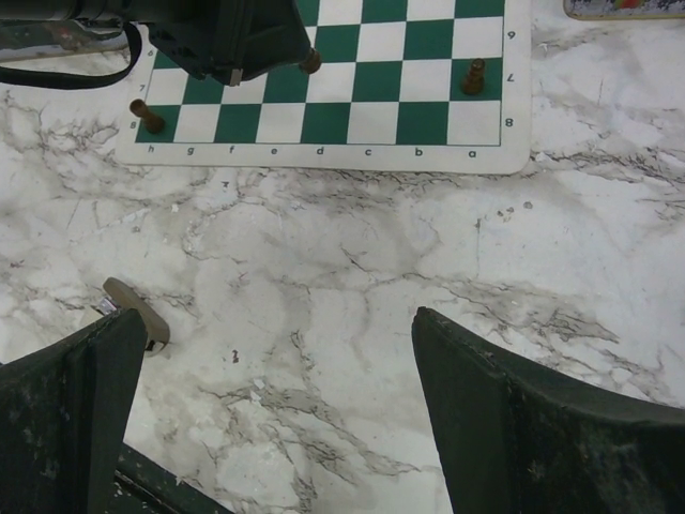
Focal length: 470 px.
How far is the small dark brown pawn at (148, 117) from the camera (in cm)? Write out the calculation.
Actual size ≈ 3.3 cm
Edges: (132, 101), (161, 130)
Size in pixels = √((161 - 132)² + (130 - 101)²) = 41 px
Depth = focal length × actual size / size in pixels = 470 × 3.3 / 41 = 37.8 cm
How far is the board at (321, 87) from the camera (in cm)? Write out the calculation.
Actual size ≈ 32.9 cm
Edges: (135, 87), (530, 87)
Size in pixels = 530 - 135 = 395 px
Depth = focal length × actual size / size in pixels = 470 × 32.9 / 395 = 39.1 cm
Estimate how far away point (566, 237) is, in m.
0.307
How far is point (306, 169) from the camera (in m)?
0.363
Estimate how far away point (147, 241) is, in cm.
38.0
